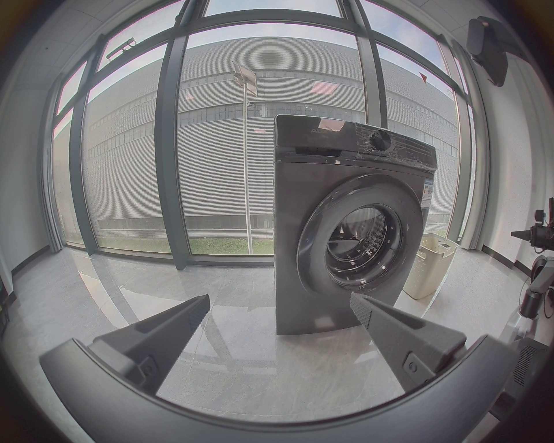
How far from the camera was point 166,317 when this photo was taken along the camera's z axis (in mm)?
55

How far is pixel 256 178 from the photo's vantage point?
3.226ft

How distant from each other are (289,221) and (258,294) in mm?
639

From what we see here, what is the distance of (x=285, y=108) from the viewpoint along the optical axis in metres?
0.838

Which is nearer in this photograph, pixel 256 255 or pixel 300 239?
pixel 300 239

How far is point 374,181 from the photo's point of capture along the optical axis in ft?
1.221

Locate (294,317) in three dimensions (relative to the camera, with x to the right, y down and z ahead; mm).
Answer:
(72, 377, 523)

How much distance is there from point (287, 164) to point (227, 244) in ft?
3.063

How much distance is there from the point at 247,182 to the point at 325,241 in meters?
0.743

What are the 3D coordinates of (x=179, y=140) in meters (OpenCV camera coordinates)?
(-0.694, -0.579, 0.874)

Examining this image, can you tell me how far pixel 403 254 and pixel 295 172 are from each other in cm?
51.9

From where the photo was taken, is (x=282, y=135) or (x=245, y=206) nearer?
(x=282, y=135)

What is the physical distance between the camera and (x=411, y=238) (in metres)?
0.442

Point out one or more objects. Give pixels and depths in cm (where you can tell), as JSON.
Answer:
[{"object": "cream perforated laundry basket", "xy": [430, 266]}, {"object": "grey front-loading washing machine", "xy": [300, 231], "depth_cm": 41.1}]

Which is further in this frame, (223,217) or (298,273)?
(223,217)

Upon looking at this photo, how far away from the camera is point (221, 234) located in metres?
1.105

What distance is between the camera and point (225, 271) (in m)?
1.053

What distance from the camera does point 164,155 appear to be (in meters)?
0.794
